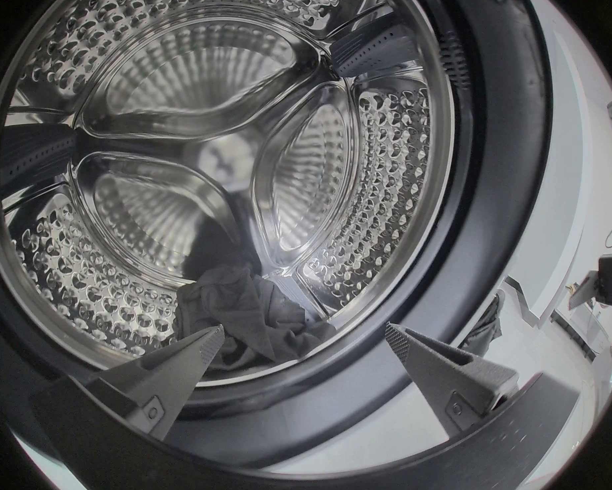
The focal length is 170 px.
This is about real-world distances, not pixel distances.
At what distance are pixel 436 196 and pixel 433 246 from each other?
4.4cm

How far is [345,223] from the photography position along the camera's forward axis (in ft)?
1.163

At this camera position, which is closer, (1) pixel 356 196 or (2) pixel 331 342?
(2) pixel 331 342

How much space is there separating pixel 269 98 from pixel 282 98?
0.075 ft

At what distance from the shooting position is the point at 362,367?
0.128m

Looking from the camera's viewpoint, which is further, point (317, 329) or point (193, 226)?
point (193, 226)

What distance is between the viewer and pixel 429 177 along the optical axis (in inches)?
5.52

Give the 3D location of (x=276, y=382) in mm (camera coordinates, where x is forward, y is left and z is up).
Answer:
(118, 23, -114)

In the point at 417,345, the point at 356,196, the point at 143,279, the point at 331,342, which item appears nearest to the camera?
the point at 417,345

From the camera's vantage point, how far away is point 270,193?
27.9 centimetres

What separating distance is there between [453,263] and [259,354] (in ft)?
0.605

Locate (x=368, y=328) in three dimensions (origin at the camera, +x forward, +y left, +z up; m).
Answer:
(0.147, -0.058, -0.078)

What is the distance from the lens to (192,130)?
0.582ft

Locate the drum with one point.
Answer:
(201,73)

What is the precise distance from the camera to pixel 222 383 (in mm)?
105

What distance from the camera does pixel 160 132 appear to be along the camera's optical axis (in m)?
0.160

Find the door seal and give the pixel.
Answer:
[506, 185]

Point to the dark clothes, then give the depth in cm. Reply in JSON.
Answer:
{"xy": [249, 311], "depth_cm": 18.9}

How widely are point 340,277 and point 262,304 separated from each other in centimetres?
16.2

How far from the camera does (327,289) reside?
0.319m
